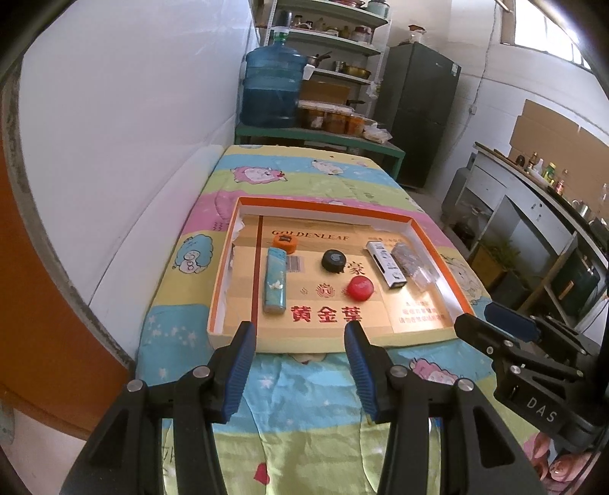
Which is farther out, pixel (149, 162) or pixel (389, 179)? Pixel (389, 179) is the more distant one.
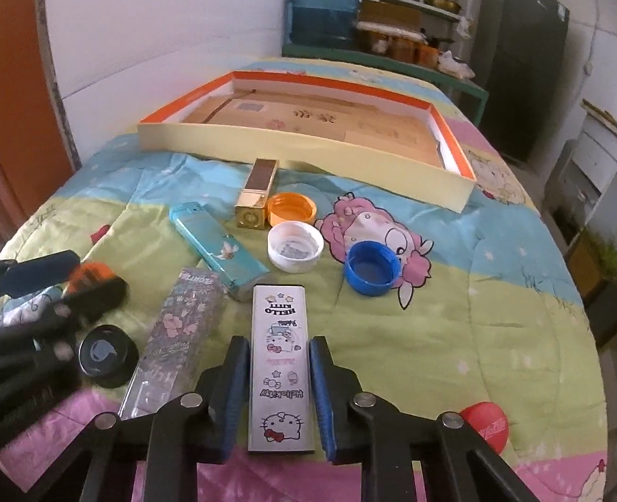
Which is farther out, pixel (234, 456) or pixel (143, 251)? Pixel (143, 251) is the more distant one.
